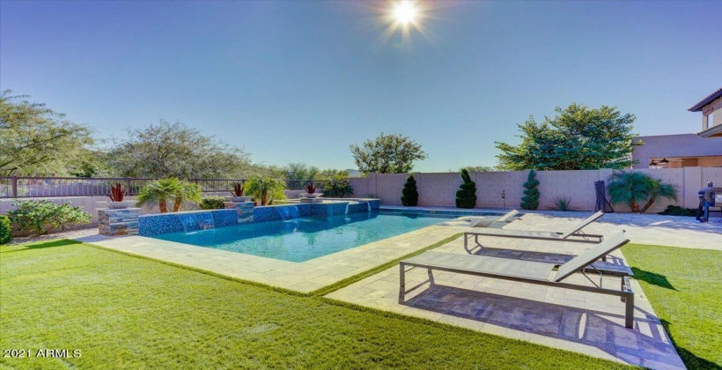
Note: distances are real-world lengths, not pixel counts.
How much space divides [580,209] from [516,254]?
11.6 m

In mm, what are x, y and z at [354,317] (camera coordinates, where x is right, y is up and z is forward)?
(-66, -1325, 3152)

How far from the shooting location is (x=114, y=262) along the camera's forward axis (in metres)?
5.42

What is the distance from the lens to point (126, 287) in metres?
4.12

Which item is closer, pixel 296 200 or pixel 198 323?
pixel 198 323

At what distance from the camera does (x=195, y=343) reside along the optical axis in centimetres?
265

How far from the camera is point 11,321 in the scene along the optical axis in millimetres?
3105

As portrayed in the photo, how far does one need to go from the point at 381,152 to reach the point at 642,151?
1906 centimetres

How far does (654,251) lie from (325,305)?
21.7 feet

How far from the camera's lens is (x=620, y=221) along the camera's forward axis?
10695 millimetres

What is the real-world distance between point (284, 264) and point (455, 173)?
14.7m

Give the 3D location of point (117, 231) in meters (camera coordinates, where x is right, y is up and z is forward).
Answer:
(-6.32, -1.20, 8.19)

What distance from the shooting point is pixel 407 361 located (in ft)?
7.79

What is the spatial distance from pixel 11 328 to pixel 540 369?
15.1 feet

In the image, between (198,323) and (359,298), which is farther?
(359,298)

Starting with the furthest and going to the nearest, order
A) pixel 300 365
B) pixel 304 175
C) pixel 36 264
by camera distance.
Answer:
pixel 304 175 > pixel 36 264 > pixel 300 365

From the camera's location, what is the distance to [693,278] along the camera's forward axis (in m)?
4.35

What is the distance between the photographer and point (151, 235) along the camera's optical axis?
9.16 metres

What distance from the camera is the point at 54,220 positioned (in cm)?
859

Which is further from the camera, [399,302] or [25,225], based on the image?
[25,225]

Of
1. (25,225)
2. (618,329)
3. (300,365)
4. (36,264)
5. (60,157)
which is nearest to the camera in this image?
(300,365)

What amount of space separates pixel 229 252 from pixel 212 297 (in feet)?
9.10

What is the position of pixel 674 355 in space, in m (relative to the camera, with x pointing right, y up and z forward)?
(2.40, -1.31, 2.42)
